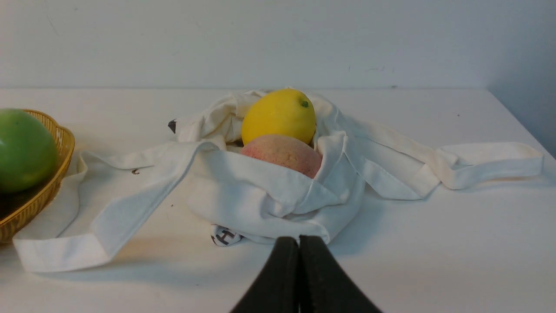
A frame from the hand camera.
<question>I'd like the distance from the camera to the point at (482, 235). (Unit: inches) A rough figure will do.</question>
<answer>14 in</answer>
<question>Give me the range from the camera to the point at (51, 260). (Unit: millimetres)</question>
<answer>296 mm</answer>
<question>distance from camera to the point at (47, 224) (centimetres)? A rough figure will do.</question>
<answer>34 cm</answer>
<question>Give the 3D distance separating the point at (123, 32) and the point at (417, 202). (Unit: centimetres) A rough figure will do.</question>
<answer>45 cm</answer>
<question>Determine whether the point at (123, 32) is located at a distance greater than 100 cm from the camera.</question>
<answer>no</answer>
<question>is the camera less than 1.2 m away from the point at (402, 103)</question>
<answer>yes</answer>
